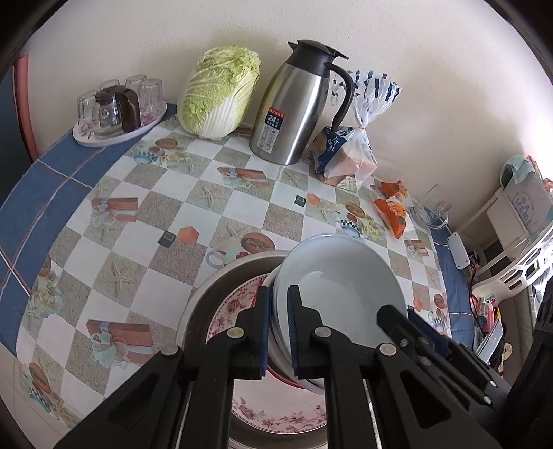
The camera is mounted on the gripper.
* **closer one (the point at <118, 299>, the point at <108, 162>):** The point at <118, 299>.
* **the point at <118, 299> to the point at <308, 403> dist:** 25.2 cm.
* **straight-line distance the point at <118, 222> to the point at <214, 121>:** 25.8 cm.
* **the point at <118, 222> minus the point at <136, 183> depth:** -4.6 cm.
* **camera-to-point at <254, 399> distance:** 16.5 cm.
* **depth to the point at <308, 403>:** 17.4 cm.
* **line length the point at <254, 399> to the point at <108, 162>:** 45.2 cm.
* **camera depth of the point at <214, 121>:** 35.8 cm.
